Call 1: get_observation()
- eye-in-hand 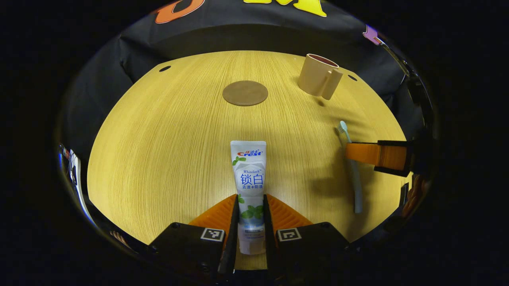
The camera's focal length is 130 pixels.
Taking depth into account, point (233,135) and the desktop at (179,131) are 0.091 m apart.
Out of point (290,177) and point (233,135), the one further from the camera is point (233,135).
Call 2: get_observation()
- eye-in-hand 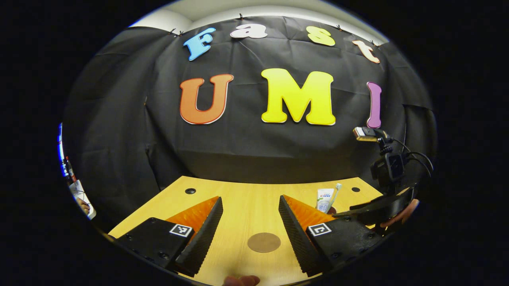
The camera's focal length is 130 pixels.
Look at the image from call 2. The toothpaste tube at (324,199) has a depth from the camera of 0.239 m.
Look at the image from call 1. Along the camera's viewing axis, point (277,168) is 0.156 m out.
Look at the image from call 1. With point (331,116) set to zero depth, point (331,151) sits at -0.038 m.
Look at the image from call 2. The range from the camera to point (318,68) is 0.460 m.
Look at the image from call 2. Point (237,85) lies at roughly 0.527 m from the camera.
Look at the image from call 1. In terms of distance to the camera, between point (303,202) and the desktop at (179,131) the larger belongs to the desktop at (179,131).
